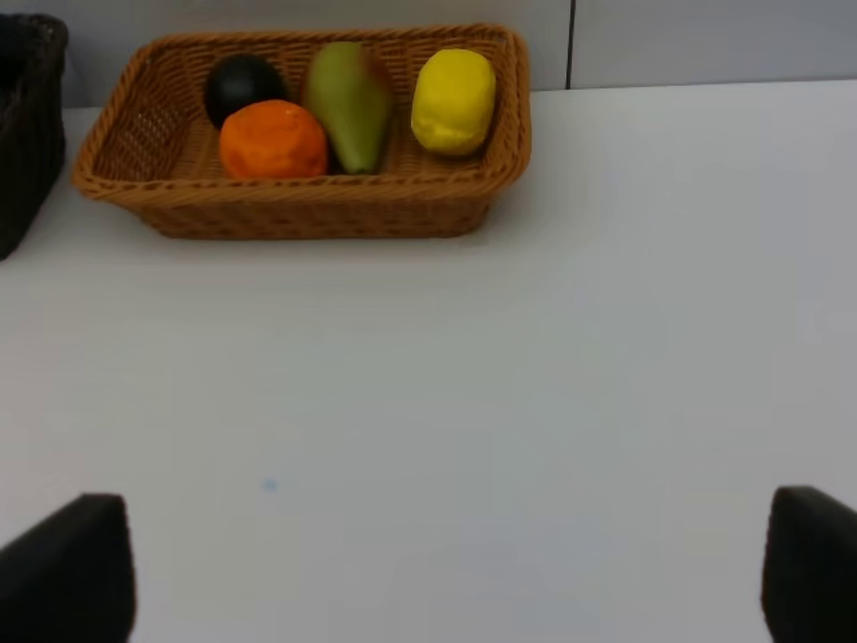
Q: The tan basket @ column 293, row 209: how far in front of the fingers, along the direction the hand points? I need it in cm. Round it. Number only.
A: 41
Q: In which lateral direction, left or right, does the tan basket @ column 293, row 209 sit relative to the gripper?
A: left
